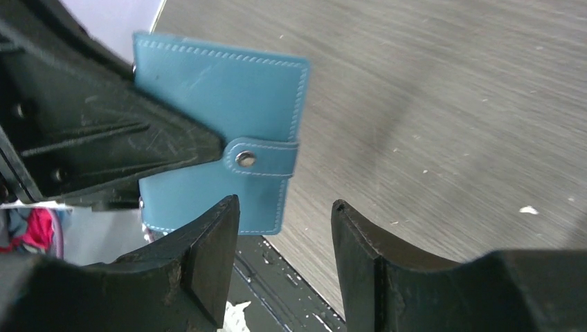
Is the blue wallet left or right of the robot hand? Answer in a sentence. From the hand's current position, the blue wallet is to the left.
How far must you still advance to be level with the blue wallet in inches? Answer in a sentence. In the pointing direction, the distance still to close between the jaws and the blue wallet is 1.4 in.
